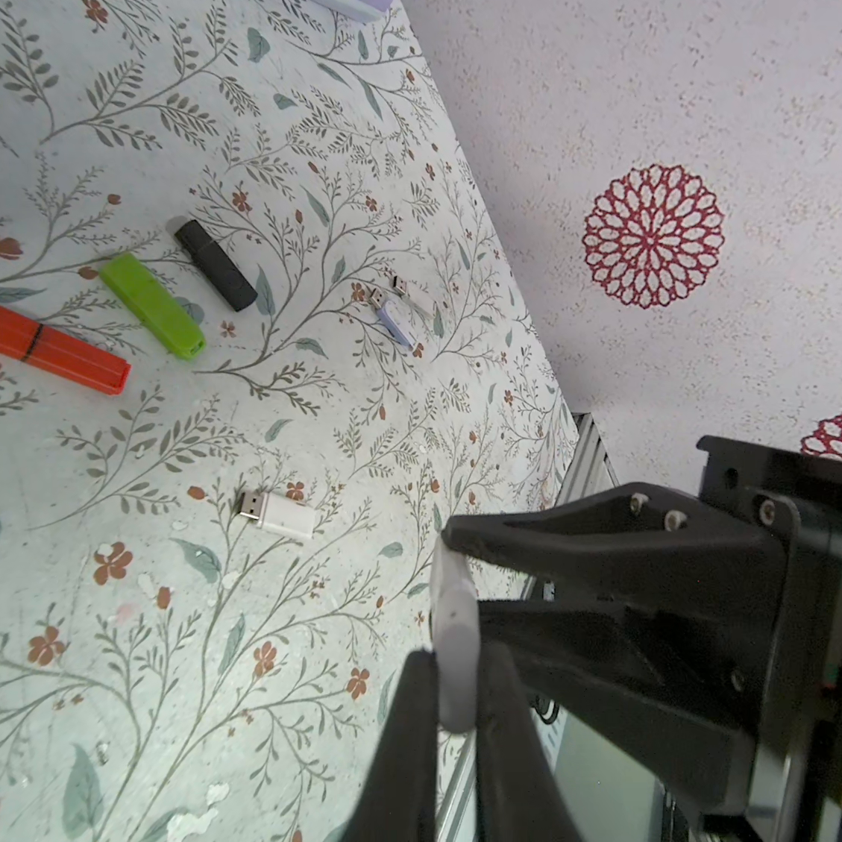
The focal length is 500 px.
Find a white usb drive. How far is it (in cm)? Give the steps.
Pixel: (268, 508)
Endpoints: (241, 497), (313, 528)
Apparent size = √((313 - 241)² + (528 - 497)²) = 78 px
True size ≈ 4.6 cm
Distance from the camera = focal length × true size / apparent size = 500 × 4.6 / 78 = 29.5 cm
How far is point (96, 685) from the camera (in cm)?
21.0
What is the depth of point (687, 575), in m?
0.123
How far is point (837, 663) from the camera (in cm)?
11.9
